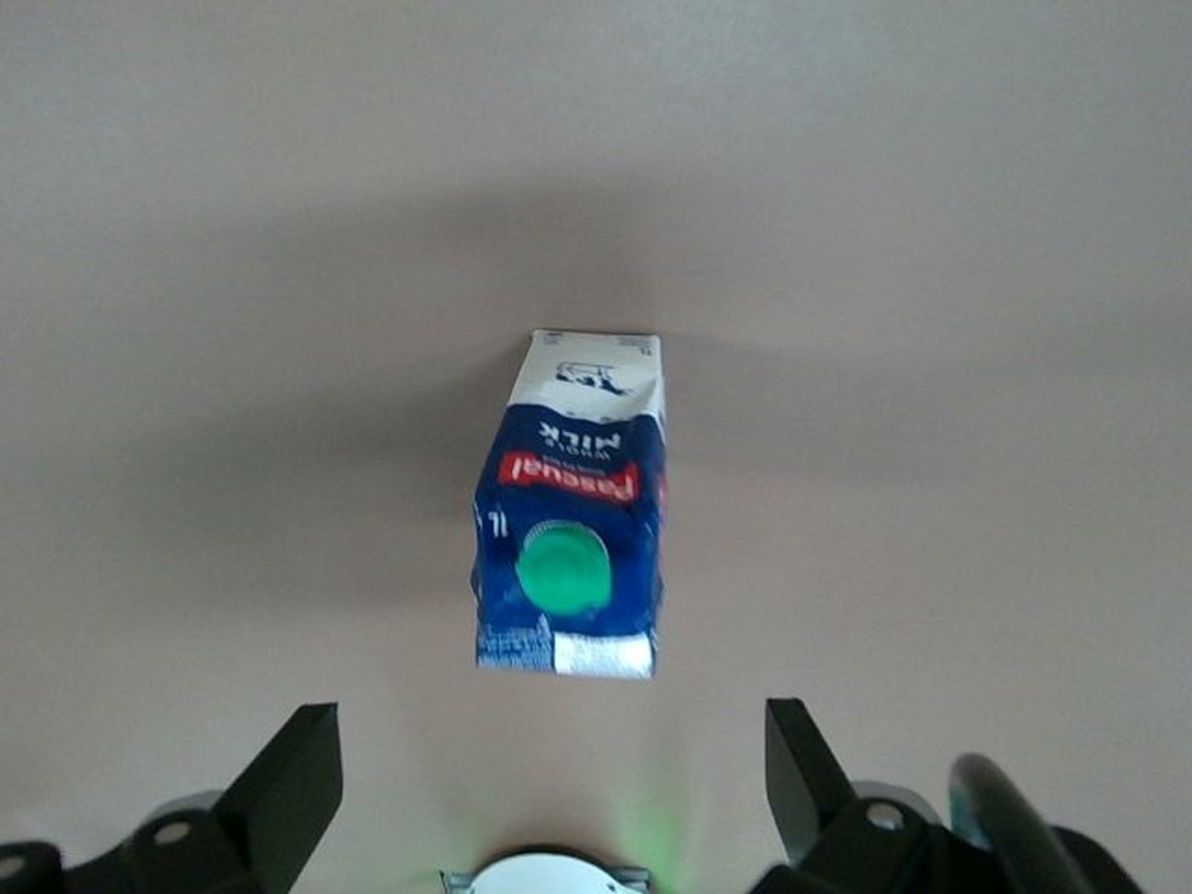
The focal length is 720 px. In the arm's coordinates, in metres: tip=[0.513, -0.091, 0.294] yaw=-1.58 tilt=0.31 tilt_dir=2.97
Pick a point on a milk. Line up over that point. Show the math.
Milk: pixel (568, 541)
Where the gripper would land: (590, 422)
Gap right in the image ≈ -0.004 m
Gap up in the image ≈ -0.014 m
Image right, in the arm's axes = (cos(yaw), sin(yaw)) = (cos(-1.58), sin(-1.58)) = (-0.009, -1.000)
Image up, in the arm's axes = (-sin(yaw), cos(yaw)) = (1.000, -0.009)
Move = gap right × image right + gap up × image up = -0.004 × (-0.009, -1.000) + (-0.014) × (1.000, -0.009) = (-0.014, 0.004) m
Target = tip + move = (0.513, -0.091) + (-0.014, 0.004) = (0.499, -0.087) m
Length of the move = √((-0.014)² + 0.004²) = 0.015 m
Lined up before moving (within 0.02 m)? 0.015 < 0.02, so yes
